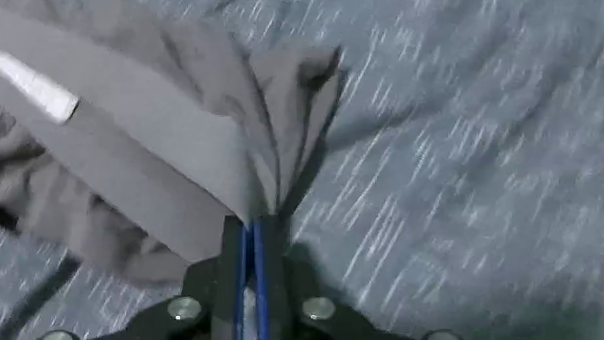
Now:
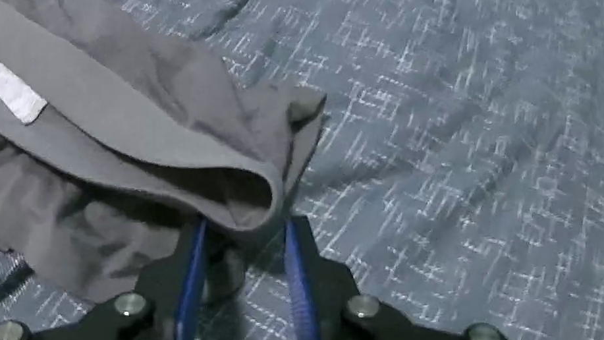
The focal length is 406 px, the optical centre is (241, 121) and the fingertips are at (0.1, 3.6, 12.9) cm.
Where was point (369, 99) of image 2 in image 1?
[389, 42]
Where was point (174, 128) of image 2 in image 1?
[192, 107]
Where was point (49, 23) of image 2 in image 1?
[71, 28]
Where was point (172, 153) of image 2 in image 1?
[192, 132]
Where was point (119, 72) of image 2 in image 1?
[140, 62]
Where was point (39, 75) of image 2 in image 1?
[69, 76]
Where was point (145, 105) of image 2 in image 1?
[165, 88]
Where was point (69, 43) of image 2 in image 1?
[92, 43]
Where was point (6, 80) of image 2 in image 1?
[41, 85]
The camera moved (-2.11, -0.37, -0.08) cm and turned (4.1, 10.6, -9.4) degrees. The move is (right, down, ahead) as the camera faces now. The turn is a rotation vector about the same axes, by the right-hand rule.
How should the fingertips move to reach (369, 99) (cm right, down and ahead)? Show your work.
Match in image 1: (389, 42)
Lens distortion: too large to triangulate
Depth ≈ 17.5 cm
Right of the camera ≈ 5.7 cm
Down from the camera ≈ -1.0 cm
From the fingertips = (right, down, depth) - fingertips = (5.7, -1.0, 17.5) - (0.1, 3.6, 12.9) = (5.6, -4.6, 4.6) cm
Would the fingertips close on that exact spot? no
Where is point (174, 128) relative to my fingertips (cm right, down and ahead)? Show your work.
Match in image 1: (192, 107)
Lens distortion: small
Without the rotation = (192, 107) rotated by (-4.1, -10.6, 9.4) degrees = (114, 122)
Shift in x = 114 - 174 = -60 px
Pixels from centre = 114 - 241 = -127 px
Depth = (focal length · move right - pixels from centre · move ahead) / shift = (406 · (-2.11) - (-127) · (-0.08)) / (-60) = (-856.66 - 10.16) / (-60) = -866.82 / (-60) = 14.4 cm
Right of the camera = (x - centre x) · depth / focal length = (174 - 241) · 14.4 / 406 = -2.4 cm
Down from the camera = (y - centre y) · depth / focal length = (128 - 121) · 14.4 / 406 = 0.2 cm
From the fingertips = (right, down, depth) - fingertips = (-2.4, 0.2, 14.4) - (0.1, 3.6, 12.9) = (-2.5, -3.4, 1.5) cm
Would the fingertips close on that exact spot? no
